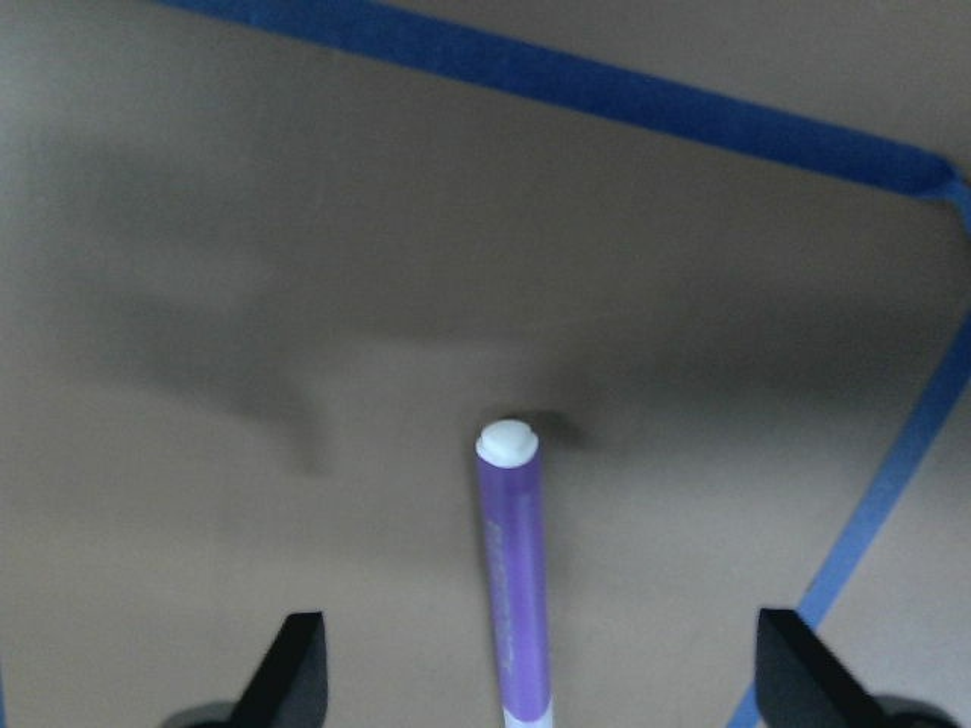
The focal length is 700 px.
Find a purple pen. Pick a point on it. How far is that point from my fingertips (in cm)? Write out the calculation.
Where the fingertips would meet: at (543, 618), depth ≈ 16.0 cm
Purple pen: at (507, 448), depth ≈ 17.1 cm
Forward = object depth − fingertip depth = 17.1 − 16.0 = 1.1 cm
Right of the fingertips ≈ -0.8 cm
Down from the fingertips ≈ -3.8 cm
Straight-line distance = √(forward² + right² + down²) = √(1.1² + (-0.8)² + (-3.8)²) = 4.0 cm
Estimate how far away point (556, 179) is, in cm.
15.0
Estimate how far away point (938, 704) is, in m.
0.231
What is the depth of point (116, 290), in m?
0.159
